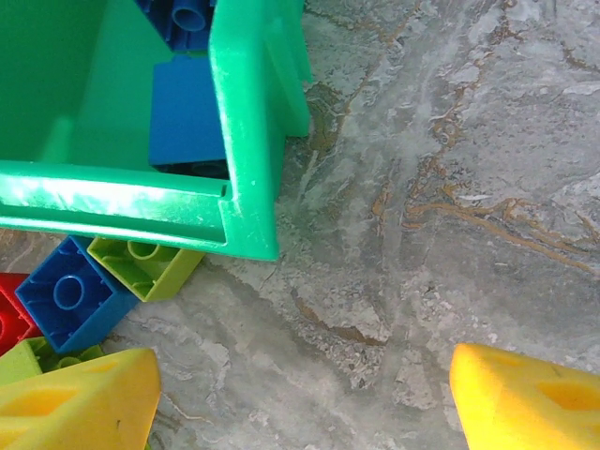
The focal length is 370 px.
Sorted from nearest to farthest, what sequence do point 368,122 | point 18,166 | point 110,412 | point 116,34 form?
point 110,412, point 18,166, point 368,122, point 116,34

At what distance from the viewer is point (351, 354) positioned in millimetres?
136

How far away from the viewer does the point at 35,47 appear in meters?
0.145

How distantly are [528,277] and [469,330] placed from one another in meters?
0.028

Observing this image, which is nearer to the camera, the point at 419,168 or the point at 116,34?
the point at 419,168

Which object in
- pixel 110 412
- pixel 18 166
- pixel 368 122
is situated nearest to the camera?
pixel 110 412

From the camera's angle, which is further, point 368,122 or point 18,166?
point 368,122

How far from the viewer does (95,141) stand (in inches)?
6.50

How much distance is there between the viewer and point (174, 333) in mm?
149

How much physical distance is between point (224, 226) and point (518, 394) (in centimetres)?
8.2

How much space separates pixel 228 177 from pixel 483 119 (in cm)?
10.0

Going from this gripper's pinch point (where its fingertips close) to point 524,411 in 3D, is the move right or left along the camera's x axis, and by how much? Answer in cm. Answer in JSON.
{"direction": "right", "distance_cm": 3.9}

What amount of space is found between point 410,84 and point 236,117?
93mm

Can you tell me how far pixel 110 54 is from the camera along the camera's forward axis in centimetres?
17.2

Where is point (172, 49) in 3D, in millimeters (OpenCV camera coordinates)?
(-58, -79, 163)

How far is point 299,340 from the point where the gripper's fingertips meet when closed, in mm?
47

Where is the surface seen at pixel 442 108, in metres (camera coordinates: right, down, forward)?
(0.056, -0.046, 0.144)

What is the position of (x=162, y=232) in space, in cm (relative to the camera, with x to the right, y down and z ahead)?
(-4.6, 0.2, 12.0)

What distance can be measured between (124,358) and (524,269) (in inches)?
5.10

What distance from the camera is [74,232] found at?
0.422ft

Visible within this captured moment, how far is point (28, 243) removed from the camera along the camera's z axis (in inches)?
6.67

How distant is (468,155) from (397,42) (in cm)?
5.6

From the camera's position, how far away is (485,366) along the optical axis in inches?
3.06

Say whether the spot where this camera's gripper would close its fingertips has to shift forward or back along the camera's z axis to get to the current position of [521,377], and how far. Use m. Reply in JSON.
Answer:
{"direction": "back", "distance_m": 0.022}

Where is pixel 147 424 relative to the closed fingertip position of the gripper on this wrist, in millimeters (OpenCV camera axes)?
(-39, 13, -5)

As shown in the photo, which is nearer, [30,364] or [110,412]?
[110,412]

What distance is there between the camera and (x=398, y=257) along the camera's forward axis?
0.453ft
